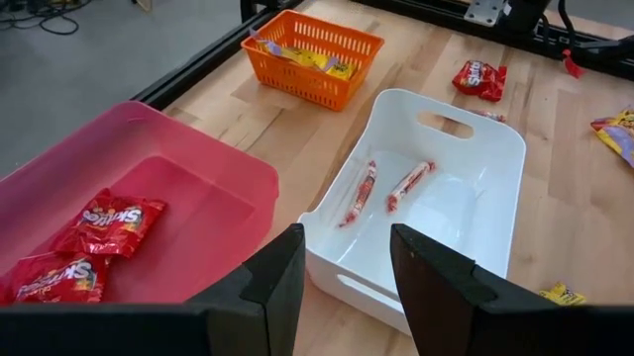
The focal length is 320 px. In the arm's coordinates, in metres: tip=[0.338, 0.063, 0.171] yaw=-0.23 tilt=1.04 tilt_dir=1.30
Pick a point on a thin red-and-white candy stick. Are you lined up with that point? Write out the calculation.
Thin red-and-white candy stick: at (426, 167)
Going straight down, the gripper lands at: (318, 352)
Offset right in the picture ≈ 0.116 m
Offset up in the picture ≈ 0.177 m
Picture right, in the arm's axes = (cos(yaw), sin(yaw)) = (cos(-0.23), sin(-0.23)) = (0.974, -0.228)
Picture up, in the arm's axes = (-sin(yaw), cos(yaw)) = (0.228, 0.974)
Move = offset right × picture right + offset up × picture up = 0.116 × (0.974, -0.228) + 0.177 × (0.228, 0.974) = (0.153, 0.146) m
Goal = tip + move = (0.338, 0.063) + (0.153, 0.146) = (0.491, 0.209) m
Length of the move = √(0.153² + 0.146²) = 0.211 m
Lined up (within 0.02 m)? 0.211 ≥ 0.02, so no
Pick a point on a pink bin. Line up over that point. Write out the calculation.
Pink bin: at (135, 152)
Going straight down, the gripper lands at: (318, 352)
Offset right in the picture ≈ -0.195 m
Offset up in the picture ≈ 0.185 m
Picture right, in the arm's axes = (cos(yaw), sin(yaw)) = (cos(-0.23), sin(-0.23)) = (0.974, -0.228)
Picture up, in the arm's axes = (-sin(yaw), cos(yaw)) = (0.228, 0.974)
Move = offset right × picture right + offset up × picture up = -0.195 × (0.974, -0.228) + 0.185 × (0.228, 0.974) = (-0.148, 0.225) m
Goal = tip + move = (0.338, 0.063) + (-0.148, 0.225) = (0.190, 0.288) m
Length of the move = √((-0.148)² + 0.225²) = 0.269 m
Already lined up (within 0.02 m)? 0.269 ≥ 0.02, so no
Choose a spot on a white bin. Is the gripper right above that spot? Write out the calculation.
White bin: at (459, 207)
Going straight down, the gripper lands at: (318, 352)
Offset right in the picture ≈ 0.143 m
Offset up in the picture ≈ 0.133 m
Picture right, in the arm's axes = (cos(yaw), sin(yaw)) = (cos(-0.23), sin(-0.23)) = (0.974, -0.228)
Picture up, in the arm's axes = (-sin(yaw), cos(yaw)) = (0.228, 0.974)
Move = offset right × picture right + offset up × picture up = 0.143 × (0.974, -0.228) + 0.133 × (0.228, 0.974) = (0.170, 0.097) m
Goal = tip + move = (0.338, 0.063) + (0.170, 0.097) = (0.508, 0.160) m
Length of the move = √(0.170² + 0.097²) = 0.196 m
Lined up (within 0.02 m)? 0.196 ≥ 0.02, so no
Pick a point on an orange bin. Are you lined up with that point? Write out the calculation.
Orange bin: at (293, 30)
Going straight down, the gripper lands at: (318, 352)
Offset right in the picture ≈ -0.038 m
Offset up in the picture ≈ 0.410 m
Picture right, in the arm's axes = (cos(yaw), sin(yaw)) = (cos(-0.23), sin(-0.23)) = (0.974, -0.228)
Picture up, in the arm's axes = (-sin(yaw), cos(yaw)) = (0.228, 0.974)
Move = offset right × picture right + offset up × picture up = -0.038 × (0.974, -0.228) + 0.410 × (0.228, 0.974) = (0.056, 0.408) m
Goal = tip + move = (0.338, 0.063) + (0.056, 0.408) = (0.394, 0.471) m
Length of the move = √(0.056² + 0.408²) = 0.412 m
Lined up (within 0.02 m)? 0.412 ≥ 0.02, so no
